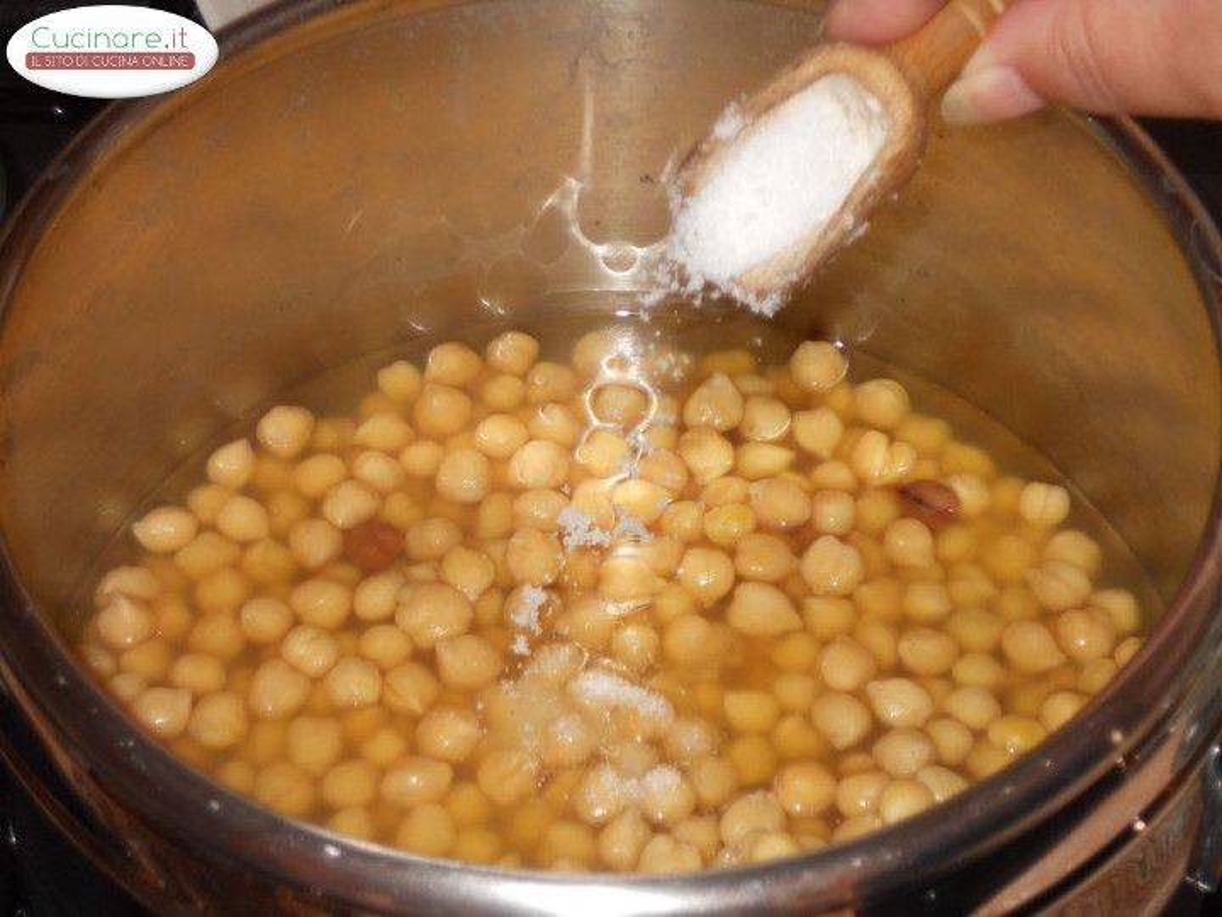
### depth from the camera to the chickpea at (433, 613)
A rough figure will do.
About 39 cm from the camera.

